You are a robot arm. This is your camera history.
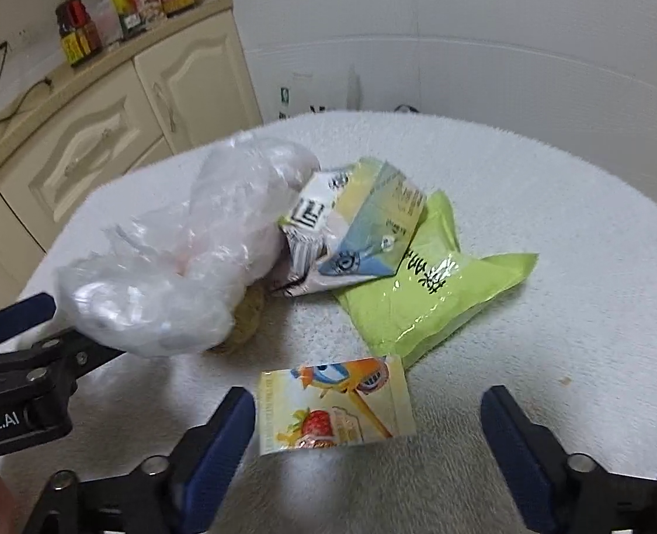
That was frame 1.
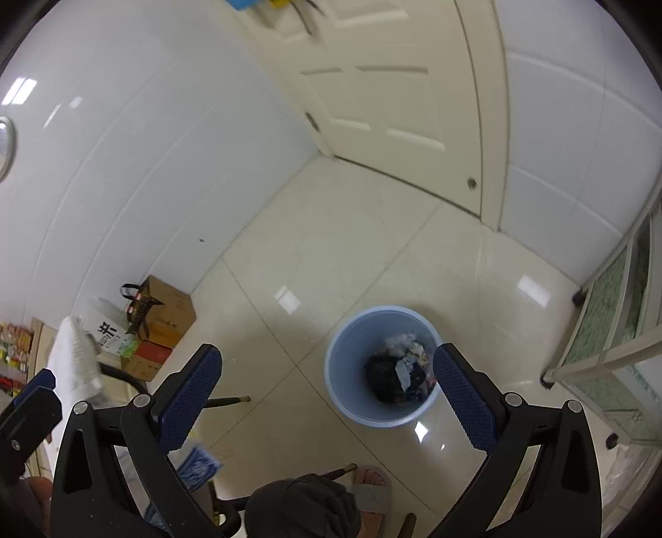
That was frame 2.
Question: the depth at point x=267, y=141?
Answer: Around 1063 millimetres

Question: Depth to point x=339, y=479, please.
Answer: Around 555 millimetres

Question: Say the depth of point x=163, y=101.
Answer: Around 677 millimetres

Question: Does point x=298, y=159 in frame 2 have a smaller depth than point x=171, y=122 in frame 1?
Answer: No

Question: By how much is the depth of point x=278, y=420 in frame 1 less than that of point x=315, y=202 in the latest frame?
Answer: 989 millimetres

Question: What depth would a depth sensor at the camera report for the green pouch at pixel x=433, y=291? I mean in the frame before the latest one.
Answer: Around 126 millimetres

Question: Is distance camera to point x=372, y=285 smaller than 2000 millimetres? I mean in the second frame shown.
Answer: Yes

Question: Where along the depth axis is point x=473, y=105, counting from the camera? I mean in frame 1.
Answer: Around 832 millimetres

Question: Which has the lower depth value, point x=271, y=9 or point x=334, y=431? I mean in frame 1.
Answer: Point x=334, y=431

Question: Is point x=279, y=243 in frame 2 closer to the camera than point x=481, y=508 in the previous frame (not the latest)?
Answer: No

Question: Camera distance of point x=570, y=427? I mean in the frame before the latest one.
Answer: Around 99 millimetres

